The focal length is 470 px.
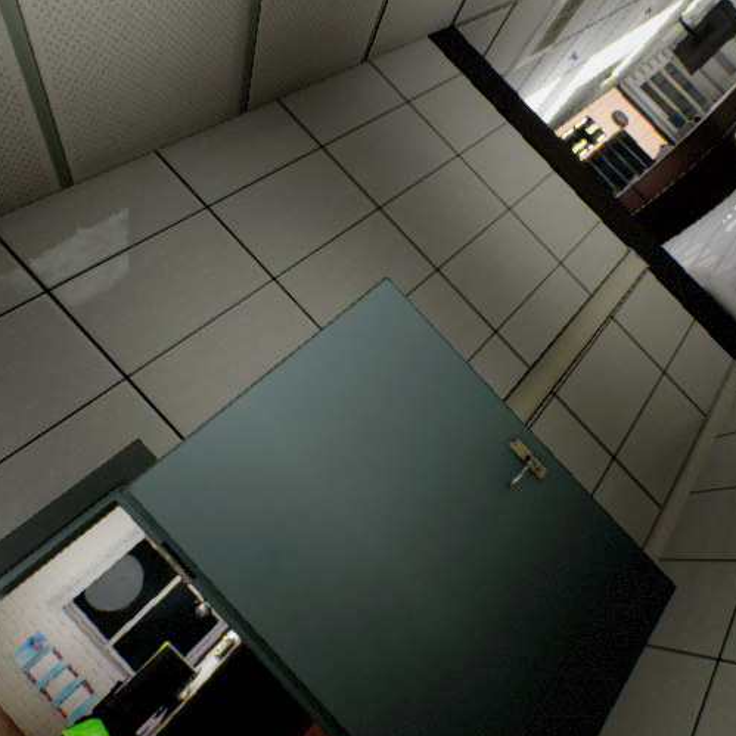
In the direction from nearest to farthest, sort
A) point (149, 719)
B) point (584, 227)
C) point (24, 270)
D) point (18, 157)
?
point (18, 157), point (24, 270), point (584, 227), point (149, 719)

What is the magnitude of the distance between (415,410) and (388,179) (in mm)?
1501

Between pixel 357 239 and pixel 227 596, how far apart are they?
1831 millimetres

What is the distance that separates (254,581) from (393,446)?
76cm

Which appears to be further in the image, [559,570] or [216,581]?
[559,570]

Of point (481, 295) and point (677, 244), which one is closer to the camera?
point (481, 295)

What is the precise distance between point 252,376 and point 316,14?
6.14 feet

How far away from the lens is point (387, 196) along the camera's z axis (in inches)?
110

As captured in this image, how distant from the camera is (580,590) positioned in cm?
209

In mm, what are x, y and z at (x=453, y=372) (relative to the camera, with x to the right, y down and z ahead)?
(408, 23, 2243)

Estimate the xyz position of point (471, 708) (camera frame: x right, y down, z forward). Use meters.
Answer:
(0.40, 1.33, 1.82)

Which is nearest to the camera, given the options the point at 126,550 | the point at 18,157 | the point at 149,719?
the point at 18,157

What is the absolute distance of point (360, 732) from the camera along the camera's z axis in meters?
1.69

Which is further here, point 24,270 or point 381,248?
point 381,248

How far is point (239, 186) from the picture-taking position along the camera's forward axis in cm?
246

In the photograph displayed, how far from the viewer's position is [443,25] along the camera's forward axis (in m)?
3.48

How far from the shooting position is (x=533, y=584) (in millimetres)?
2040

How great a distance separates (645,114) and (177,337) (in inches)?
666

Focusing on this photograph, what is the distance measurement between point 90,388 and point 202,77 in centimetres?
150

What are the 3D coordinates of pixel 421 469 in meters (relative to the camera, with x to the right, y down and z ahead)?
(0.23, 0.45, 2.05)

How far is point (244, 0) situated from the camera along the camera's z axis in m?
2.03

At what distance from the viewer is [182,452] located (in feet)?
5.93

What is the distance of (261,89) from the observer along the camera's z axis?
8.39ft
